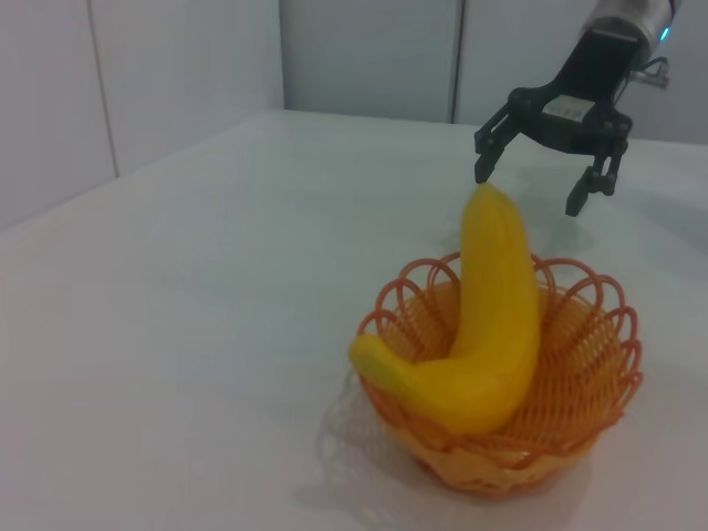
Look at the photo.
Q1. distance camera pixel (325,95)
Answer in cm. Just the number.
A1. 92.4

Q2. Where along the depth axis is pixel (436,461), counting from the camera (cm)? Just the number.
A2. 26.5

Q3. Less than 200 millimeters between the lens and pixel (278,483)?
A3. no

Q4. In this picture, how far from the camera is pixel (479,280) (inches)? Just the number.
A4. 13.7

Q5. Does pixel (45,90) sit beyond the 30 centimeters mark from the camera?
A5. yes

